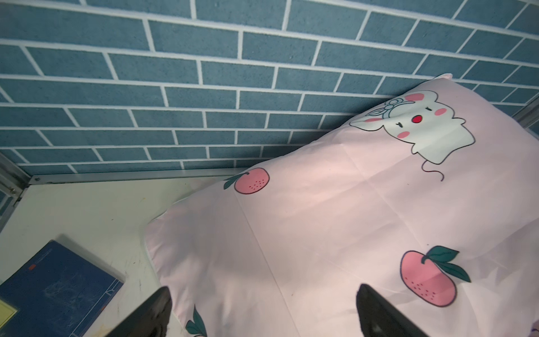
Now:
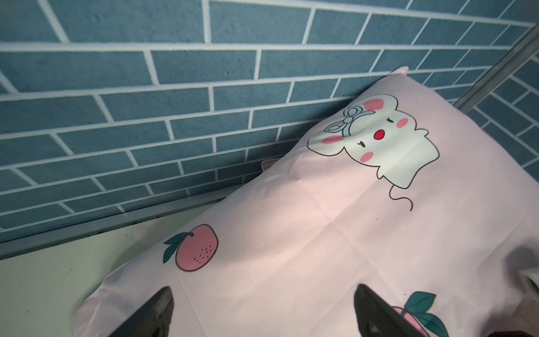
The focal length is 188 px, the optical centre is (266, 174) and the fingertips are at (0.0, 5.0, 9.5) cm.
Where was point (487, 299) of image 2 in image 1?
[517, 263]
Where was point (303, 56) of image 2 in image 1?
[355, 51]
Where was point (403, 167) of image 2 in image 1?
[437, 147]
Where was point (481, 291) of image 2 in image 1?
[510, 256]
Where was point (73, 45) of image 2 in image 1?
[197, 21]
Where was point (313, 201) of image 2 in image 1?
[351, 161]
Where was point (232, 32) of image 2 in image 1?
[302, 24]
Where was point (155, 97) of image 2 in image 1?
[235, 69]
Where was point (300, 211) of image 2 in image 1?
[339, 167]
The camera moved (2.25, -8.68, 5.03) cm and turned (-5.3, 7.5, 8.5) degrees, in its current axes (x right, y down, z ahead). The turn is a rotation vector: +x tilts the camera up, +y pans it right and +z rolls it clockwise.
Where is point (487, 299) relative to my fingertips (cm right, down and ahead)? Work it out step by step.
Same point in image 1: (517, 263)
Lens distortion: small
Corrected for the turn = (517, 263) rotated by (5.3, -7.5, -8.5) degrees = (460, 202)
Shift in y = 202 - 299 = -97 px
Pixels from centre = 202 - 174 = 28 px
Depth = (focal length × move down - pixels from centre × move ahead) / shift = (188 × (-8.68) - 28 × 5.03) / (-97) = (-1631.84 - 140.84) / (-97) = -1772.68 / (-97) = 18.3 cm
Right of the camera ≈ 21.6 cm
Down from the camera ≈ 11.4 cm
Offset = (right, down, depth) - fingertips = (21.6, 11.4, 18.3) - (0.0, 5.0, 9.5) = (21.6, 6.4, 8.8) cm
Between the fingers? no
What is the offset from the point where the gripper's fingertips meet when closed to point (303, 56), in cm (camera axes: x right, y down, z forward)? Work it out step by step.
Same point in image 1: (355, 51)
Lens distortion: small
Corrected for the turn = (355, 51) rotated by (5.3, -7.5, -8.5) degrees = (311, 21)
Shift in y = 21 - 56 = -35 px
Pixels from centre = 21 - 174 = -153 px
Depth = (focal length × move down - pixels from centre × move ahead) / shift = (188 × (-8.68) - (-153) × 5.03) / (-35) = (-1631.84 - (-769.59)) / (-35) = -862.25 / (-35) = 24.6 cm
Right of the camera ≈ 4.9 cm
Down from the camera ≈ -14.4 cm
Offset = (right, down, depth) - fingertips = (4.9, -14.4, 24.6) - (0.0, 5.0, 9.5) = (4.9, -19.4, 15.1) cm
Between the fingers? no
